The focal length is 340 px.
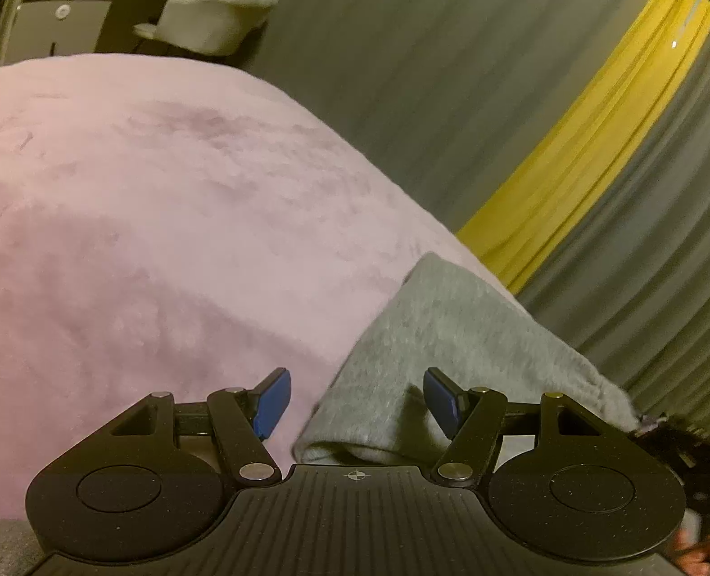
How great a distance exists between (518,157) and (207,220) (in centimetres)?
109.2

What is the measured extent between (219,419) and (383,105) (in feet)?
4.24

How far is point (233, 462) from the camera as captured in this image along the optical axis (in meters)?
0.06

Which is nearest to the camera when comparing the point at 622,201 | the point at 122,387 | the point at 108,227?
the point at 122,387

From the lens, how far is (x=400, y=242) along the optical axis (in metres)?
0.43

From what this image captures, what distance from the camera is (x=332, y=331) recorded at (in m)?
0.25

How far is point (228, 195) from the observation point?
0.29 m

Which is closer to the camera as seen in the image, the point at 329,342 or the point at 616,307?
the point at 329,342

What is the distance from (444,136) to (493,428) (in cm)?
119.8

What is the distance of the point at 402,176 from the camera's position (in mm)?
1217

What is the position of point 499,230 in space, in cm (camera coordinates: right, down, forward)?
(52.5, -21.2, 113.7)

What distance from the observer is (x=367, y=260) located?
0.35 m

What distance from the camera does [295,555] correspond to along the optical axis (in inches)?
1.57

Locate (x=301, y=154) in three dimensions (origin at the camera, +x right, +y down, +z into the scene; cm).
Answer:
(-7.5, -18.8, 44.5)

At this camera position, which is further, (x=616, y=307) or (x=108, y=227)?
(x=616, y=307)

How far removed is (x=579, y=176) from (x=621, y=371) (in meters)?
0.85

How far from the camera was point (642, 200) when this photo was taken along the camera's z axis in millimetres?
854

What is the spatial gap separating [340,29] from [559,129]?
94.0cm

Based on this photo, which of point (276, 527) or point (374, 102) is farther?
point (374, 102)

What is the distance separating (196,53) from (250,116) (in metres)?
1.17

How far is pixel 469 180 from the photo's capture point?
3.653 feet

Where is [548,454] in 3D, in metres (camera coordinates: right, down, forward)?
(0.043, 0.037, 0.060)

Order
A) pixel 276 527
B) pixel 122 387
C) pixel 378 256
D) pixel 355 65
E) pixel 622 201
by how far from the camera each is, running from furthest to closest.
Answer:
pixel 355 65 > pixel 622 201 > pixel 378 256 > pixel 122 387 > pixel 276 527
